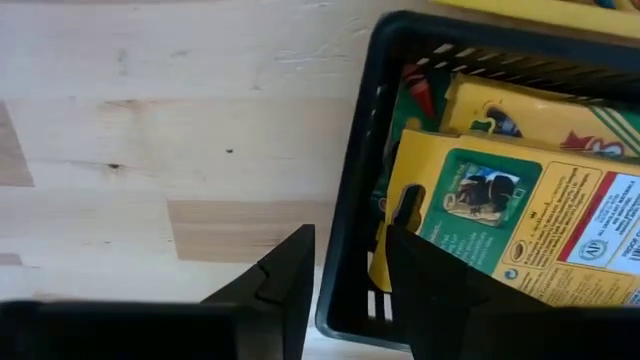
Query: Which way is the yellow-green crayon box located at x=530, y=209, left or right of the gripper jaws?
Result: Right!
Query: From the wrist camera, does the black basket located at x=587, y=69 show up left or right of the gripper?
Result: Right, as far as I can tell.
